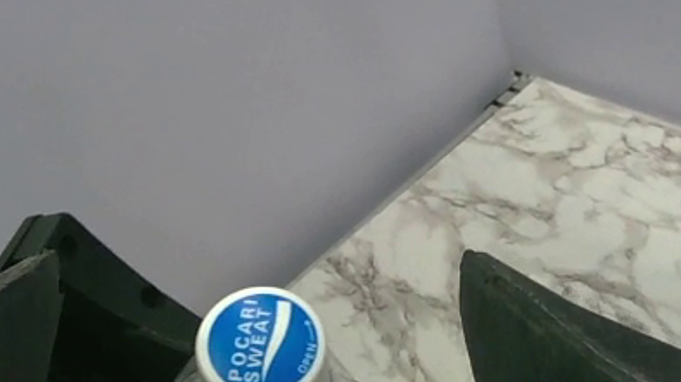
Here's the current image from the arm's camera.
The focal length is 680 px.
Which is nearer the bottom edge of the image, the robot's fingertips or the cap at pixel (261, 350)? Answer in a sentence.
The cap at pixel (261, 350) is closer to the bottom edge than the robot's fingertips.

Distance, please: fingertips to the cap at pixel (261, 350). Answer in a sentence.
The cap at pixel (261, 350) is located 0.017 meters from the end effector's fingertips.

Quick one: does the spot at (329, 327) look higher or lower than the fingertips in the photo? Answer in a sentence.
In the photo, the spot at (329, 327) appears lower than the fingertips.

